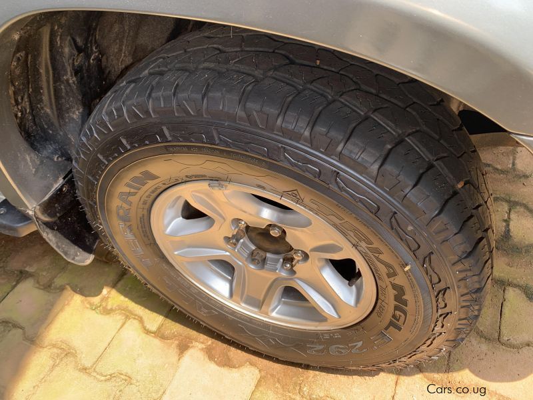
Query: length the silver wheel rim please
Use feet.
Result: 1.5 feet
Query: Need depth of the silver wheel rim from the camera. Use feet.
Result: 4.6 feet
